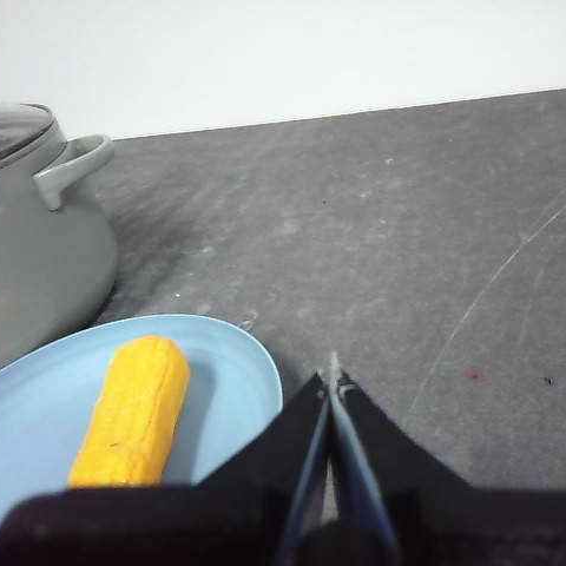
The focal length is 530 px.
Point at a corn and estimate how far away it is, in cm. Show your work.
Position in the image: (124, 451)
Endpoints: (97, 404), (172, 432)
Apparent size = √((172 − 97)² + (432 − 404)²) = 80 px
Real size ≈ 3.9 cm
Distance from the camera = focal length × real size ÷ apparent size = 530 × 3.9 ÷ 80 = 25.8 cm
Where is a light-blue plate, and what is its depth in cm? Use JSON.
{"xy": [17, 429], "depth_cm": 30.7}
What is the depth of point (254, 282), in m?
0.42
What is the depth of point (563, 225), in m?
0.41
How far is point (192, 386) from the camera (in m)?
0.32
